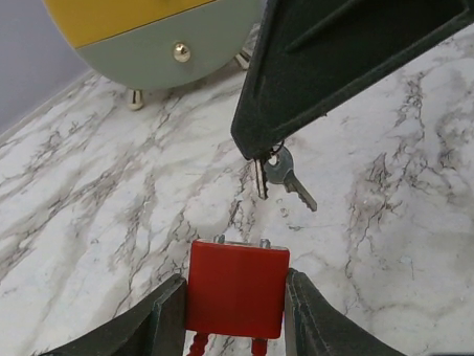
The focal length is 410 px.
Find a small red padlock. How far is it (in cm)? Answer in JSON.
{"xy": [235, 279], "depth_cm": 13.5}
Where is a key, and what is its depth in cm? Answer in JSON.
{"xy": [279, 173], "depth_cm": 15.1}
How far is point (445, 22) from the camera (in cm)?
11.7
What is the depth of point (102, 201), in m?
0.401
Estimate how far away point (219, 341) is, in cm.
26.3
